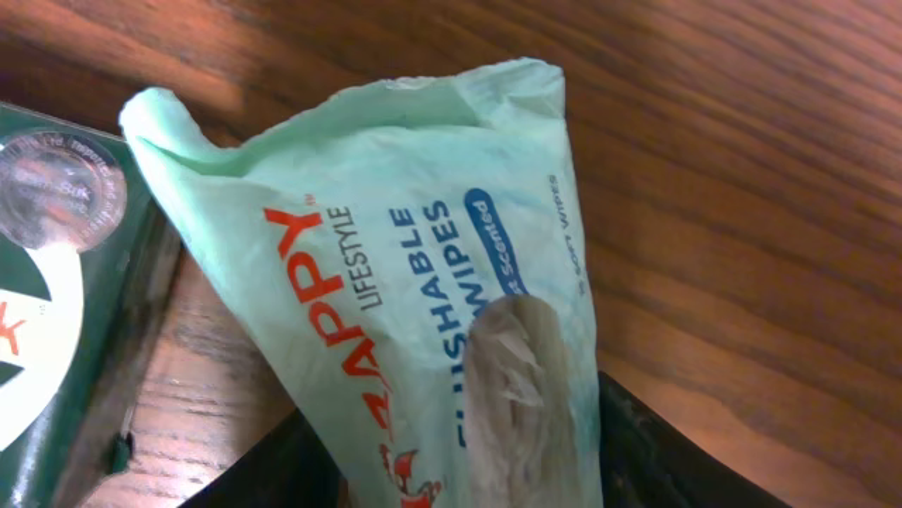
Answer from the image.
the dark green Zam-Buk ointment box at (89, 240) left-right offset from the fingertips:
0.051 m to the left
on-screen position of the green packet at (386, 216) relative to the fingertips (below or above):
above
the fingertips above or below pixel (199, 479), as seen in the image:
above
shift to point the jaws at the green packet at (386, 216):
0.008 m to the left; 0.048 m up
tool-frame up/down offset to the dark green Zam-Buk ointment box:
0.045 m up
